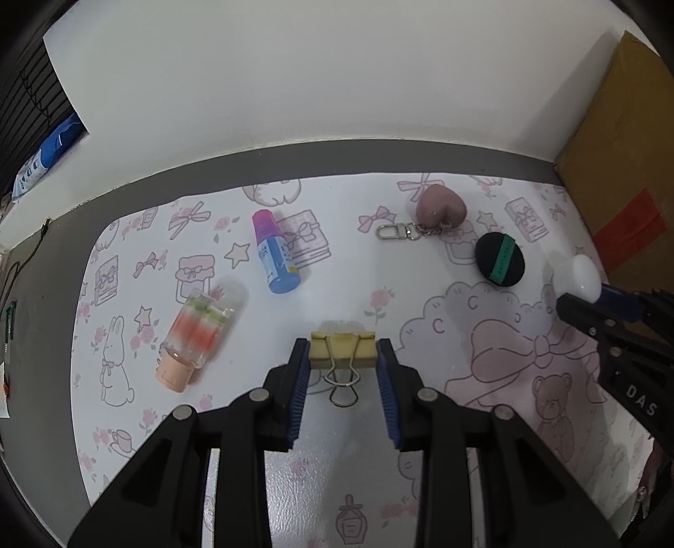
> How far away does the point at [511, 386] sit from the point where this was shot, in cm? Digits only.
12.7
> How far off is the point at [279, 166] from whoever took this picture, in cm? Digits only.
19.5
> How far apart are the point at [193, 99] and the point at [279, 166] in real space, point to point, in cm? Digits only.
9.9
